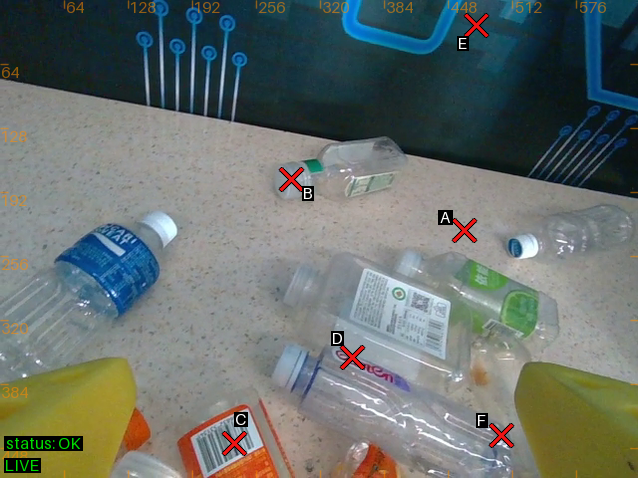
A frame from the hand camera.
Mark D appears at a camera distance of 0.294 m.
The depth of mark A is 0.509 m.
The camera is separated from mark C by 0.225 m.
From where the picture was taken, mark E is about 0.470 m away.
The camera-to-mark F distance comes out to 0.287 m.
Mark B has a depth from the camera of 0.422 m.
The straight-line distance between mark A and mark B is 0.243 m.
